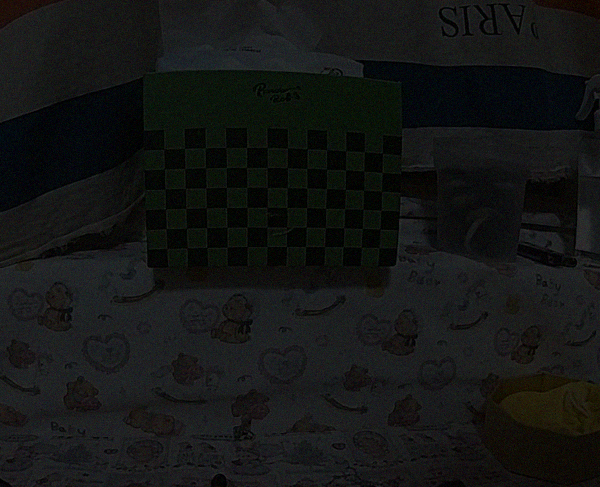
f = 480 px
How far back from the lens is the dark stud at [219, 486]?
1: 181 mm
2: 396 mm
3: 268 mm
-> 3
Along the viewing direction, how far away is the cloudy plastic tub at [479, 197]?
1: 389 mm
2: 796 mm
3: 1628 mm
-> 1
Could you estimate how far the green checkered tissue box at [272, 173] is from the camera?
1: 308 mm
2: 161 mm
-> 1
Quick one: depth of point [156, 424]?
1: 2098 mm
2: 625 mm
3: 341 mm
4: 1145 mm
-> 3
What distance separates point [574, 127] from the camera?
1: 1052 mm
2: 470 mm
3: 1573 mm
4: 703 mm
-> 2
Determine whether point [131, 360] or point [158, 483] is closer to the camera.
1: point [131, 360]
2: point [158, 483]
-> 2
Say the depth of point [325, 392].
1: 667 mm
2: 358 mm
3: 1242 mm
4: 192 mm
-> 2
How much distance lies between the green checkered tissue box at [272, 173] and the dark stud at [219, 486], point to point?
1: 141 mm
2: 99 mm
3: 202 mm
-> 3
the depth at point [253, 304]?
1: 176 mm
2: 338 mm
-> 2
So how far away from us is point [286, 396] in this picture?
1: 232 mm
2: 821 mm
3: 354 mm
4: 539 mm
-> 3
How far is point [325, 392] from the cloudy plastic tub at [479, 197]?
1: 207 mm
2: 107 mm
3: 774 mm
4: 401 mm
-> 1
